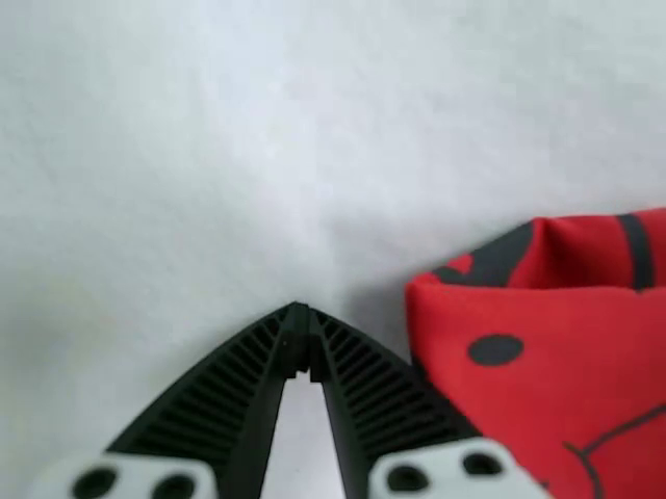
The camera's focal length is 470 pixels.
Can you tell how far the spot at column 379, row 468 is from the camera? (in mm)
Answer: 74 millimetres
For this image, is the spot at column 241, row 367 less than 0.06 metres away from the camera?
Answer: nope
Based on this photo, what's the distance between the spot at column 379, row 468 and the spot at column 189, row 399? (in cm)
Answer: 3.8 centimetres
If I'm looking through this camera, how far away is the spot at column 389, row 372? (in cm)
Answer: 9.9 centimetres
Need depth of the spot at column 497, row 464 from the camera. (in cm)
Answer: 7.7 centimetres
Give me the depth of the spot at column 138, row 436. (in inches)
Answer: 3.2 inches
